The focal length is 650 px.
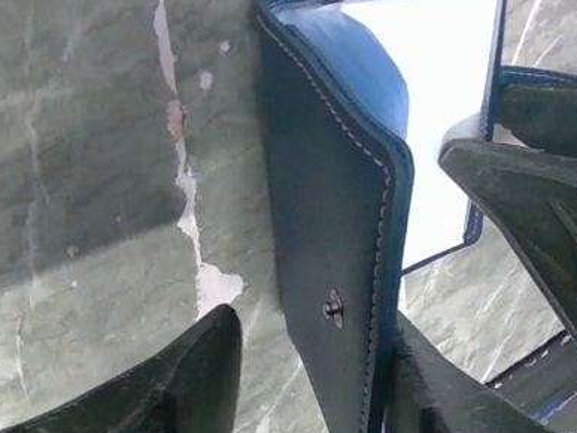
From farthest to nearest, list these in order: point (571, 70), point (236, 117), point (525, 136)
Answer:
point (571, 70), point (525, 136), point (236, 117)

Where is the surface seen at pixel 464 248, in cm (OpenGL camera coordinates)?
(7.2, -1.3, -25.7)

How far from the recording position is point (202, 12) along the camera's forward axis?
0.151 m

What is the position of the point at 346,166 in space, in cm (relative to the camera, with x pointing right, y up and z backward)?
(1.1, 0.9, -12.0)

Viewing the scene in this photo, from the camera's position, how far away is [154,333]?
0.184 m

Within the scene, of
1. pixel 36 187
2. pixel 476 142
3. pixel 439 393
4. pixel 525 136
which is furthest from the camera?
pixel 525 136

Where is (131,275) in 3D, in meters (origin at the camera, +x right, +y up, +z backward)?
(-0.041, -0.016, -0.172)

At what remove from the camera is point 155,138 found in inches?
6.22

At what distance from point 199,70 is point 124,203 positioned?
0.037 meters

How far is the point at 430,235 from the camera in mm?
231

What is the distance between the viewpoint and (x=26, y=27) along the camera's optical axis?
131 mm

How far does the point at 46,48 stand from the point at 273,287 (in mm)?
99

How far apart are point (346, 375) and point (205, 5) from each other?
0.090 metres

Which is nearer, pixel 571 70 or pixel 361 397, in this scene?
pixel 361 397

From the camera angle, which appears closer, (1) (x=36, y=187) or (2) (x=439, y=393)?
(2) (x=439, y=393)

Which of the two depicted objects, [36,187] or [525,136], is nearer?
[36,187]

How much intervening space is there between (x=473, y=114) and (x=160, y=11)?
11.1 centimetres

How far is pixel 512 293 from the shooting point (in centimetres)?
29.9

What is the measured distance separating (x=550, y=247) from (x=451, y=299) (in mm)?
83

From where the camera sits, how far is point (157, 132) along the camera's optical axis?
0.158 metres

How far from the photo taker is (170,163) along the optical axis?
163 mm

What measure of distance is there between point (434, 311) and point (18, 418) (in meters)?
0.163

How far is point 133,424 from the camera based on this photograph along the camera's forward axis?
8.1 centimetres
